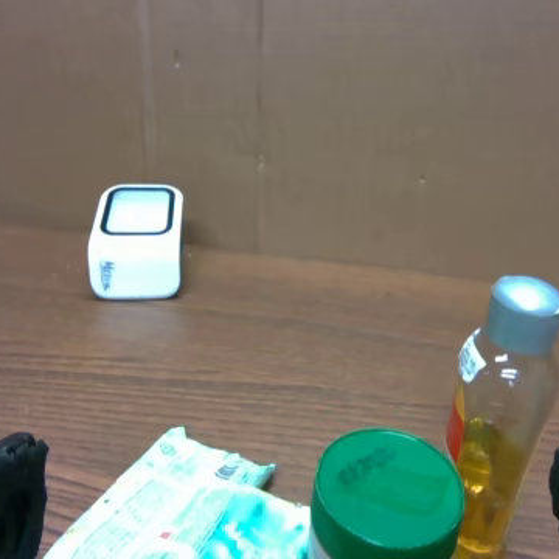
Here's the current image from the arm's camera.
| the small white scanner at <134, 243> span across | 89 mm. |
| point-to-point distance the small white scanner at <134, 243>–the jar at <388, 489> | 380 mm. |
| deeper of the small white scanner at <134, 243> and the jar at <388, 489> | The small white scanner. |
